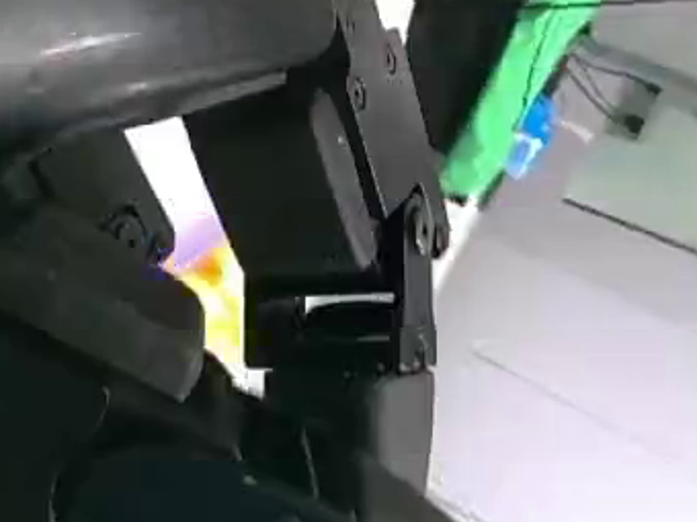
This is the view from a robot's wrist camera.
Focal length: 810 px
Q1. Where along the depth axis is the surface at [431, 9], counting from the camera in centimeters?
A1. 90.6

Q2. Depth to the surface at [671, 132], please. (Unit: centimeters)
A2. 153.0

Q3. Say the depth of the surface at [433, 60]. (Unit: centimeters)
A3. 96.2

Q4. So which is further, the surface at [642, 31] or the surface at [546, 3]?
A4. surface at [642, 31]

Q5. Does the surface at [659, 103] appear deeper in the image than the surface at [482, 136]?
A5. Yes.

